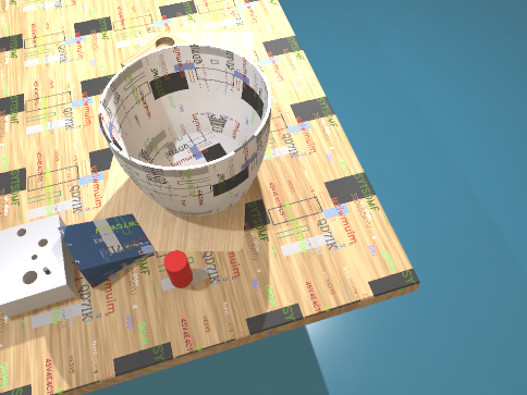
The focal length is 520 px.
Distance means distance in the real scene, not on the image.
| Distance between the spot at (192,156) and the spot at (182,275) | 21.4 cm |
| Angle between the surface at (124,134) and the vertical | 10 deg |
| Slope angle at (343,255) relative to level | 0 deg |
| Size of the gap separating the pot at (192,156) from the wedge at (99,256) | 3.6 cm |
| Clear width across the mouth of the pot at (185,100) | 21.0 cm |
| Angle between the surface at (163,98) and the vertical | 11 deg |
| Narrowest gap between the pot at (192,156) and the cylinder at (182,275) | 6.0 cm |
